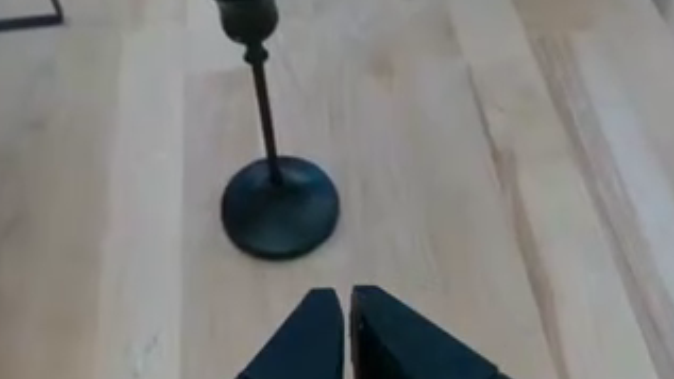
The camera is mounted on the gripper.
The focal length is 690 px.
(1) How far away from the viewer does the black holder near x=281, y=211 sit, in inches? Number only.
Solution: 15.3
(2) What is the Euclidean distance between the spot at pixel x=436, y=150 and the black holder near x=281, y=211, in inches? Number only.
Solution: 4.2
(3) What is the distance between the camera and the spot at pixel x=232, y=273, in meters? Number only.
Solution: 0.381
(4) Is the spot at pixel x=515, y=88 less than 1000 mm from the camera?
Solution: yes
